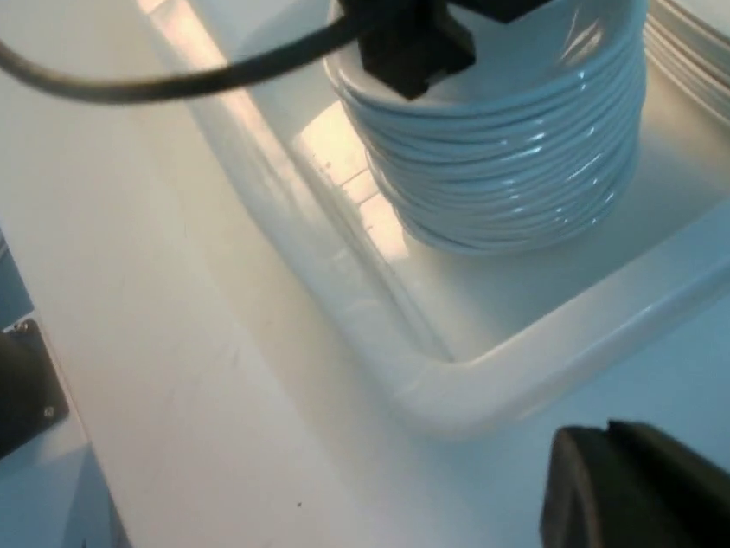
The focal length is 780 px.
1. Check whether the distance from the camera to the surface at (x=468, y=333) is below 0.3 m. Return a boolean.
False
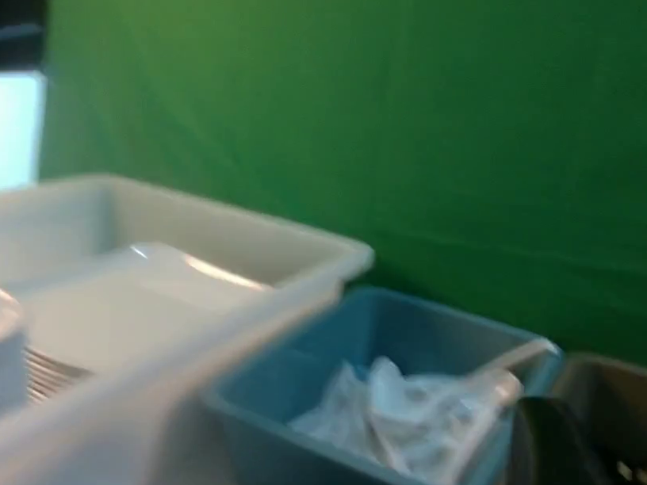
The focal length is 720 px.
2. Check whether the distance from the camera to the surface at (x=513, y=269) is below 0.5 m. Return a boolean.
False
